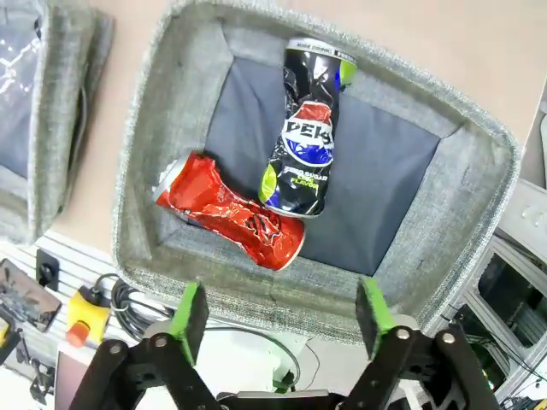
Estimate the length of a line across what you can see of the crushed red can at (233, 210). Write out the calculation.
Physical size ~ 13.1 cm
Edges: (166, 170), (299, 250)
Size in pixels = sqrt((299 - 166)**2 + (250 - 170)**2) = 155 px
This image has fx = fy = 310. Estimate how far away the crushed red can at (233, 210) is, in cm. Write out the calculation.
Distance from the camera = focal length * physical size / size in pixels = 310 * 13.1 / 155 = 26.2 cm
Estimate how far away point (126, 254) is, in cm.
22.7
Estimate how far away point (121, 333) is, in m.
0.522
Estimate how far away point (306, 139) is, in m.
0.215
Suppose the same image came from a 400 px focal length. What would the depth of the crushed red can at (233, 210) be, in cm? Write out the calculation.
Distance from the camera = focal length * physical size / size in pixels = 400 * 13.1 / 155 = 33.8 cm
